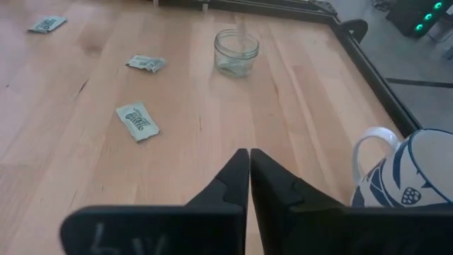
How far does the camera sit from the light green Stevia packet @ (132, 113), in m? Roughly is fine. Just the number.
0.30
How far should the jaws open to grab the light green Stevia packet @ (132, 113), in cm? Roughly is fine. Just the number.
3
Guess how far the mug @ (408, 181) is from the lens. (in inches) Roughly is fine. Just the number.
7
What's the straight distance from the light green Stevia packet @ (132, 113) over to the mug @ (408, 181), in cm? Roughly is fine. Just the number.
30
